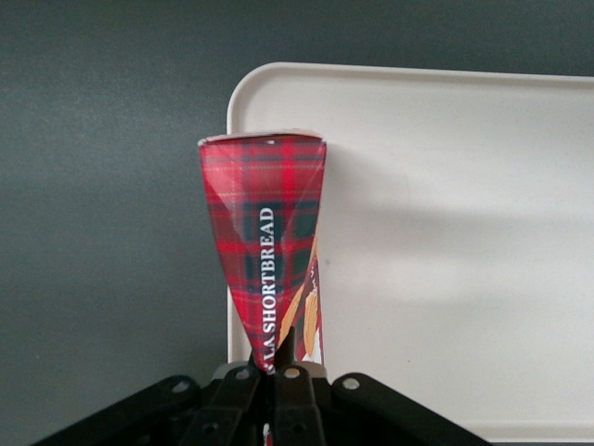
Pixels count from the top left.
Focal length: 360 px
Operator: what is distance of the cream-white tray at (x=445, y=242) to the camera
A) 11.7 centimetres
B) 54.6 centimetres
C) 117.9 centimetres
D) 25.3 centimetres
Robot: D) 25.3 centimetres
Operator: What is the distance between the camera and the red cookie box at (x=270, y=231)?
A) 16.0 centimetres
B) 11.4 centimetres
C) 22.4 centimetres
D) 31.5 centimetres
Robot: B) 11.4 centimetres
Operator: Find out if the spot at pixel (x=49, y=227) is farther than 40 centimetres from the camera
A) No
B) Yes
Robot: A) No
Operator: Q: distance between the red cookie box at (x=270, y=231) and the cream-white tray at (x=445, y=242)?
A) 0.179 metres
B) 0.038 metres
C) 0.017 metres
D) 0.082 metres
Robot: A) 0.179 metres
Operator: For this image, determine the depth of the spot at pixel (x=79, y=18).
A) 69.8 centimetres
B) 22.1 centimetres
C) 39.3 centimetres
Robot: B) 22.1 centimetres
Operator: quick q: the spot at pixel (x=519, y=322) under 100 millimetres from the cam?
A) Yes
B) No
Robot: B) No
